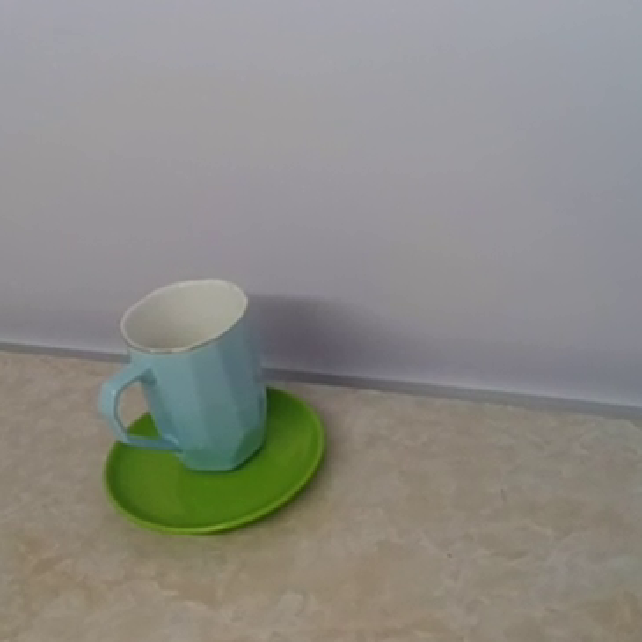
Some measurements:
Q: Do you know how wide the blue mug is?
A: 3.7 inches
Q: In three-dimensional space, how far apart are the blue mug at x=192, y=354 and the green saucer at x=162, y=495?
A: 4.5 inches
